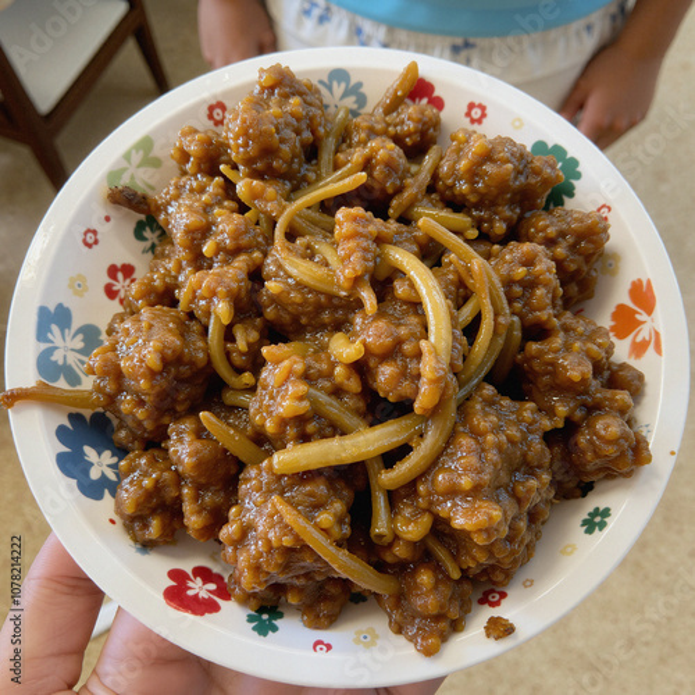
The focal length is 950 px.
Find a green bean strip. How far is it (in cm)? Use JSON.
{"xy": [349, 445], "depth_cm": 29.8}
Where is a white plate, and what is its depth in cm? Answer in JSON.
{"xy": [124, 249], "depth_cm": 35.9}
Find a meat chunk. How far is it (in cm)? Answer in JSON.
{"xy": [491, 485], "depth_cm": 29.7}
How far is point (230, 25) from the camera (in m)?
0.449
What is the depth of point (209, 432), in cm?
32.1
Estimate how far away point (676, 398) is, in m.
0.332
